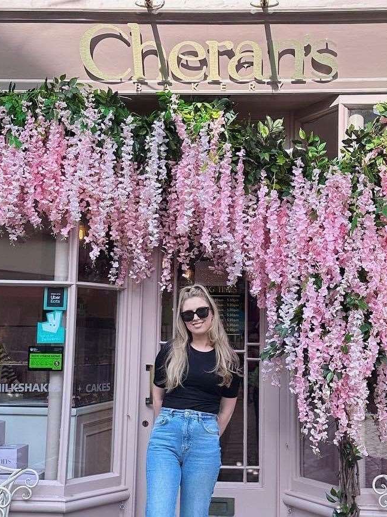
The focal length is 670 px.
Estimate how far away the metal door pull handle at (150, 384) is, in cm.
430.1
